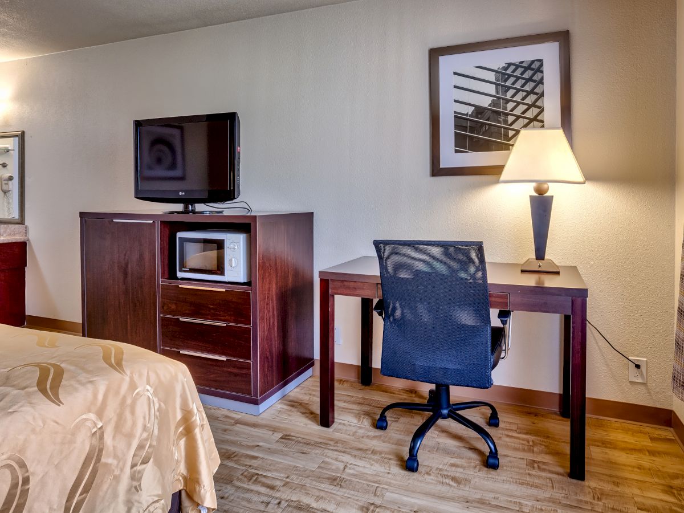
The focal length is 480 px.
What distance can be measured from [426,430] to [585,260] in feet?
3.92

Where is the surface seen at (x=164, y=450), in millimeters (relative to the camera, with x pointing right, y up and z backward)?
(-459, -500, -1240)

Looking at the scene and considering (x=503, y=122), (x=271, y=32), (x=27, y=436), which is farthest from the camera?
(x=271, y=32)

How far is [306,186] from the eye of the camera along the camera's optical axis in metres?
3.01

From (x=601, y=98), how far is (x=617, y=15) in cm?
39

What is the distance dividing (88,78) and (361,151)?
93.6 inches

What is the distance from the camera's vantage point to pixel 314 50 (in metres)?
2.94

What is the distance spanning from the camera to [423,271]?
1.87 metres

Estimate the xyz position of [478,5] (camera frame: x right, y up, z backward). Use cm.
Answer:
(73, 133, -255)

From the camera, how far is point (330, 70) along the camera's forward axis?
2.90m

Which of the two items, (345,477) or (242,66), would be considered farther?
(242,66)

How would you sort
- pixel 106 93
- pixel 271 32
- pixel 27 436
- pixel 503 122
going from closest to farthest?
pixel 27 436
pixel 503 122
pixel 271 32
pixel 106 93

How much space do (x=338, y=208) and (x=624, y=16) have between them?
1.73 meters

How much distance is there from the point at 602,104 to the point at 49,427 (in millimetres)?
2551

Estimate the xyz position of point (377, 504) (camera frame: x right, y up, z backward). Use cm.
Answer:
(13, -90, -173)

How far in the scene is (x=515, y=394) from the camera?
2.62 metres

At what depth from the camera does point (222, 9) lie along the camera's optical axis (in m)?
2.96

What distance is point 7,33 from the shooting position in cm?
337

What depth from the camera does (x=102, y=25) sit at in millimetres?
3236

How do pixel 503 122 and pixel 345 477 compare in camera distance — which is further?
pixel 503 122

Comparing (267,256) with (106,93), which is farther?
(106,93)

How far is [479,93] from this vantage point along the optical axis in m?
2.55

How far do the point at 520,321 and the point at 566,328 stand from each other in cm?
24
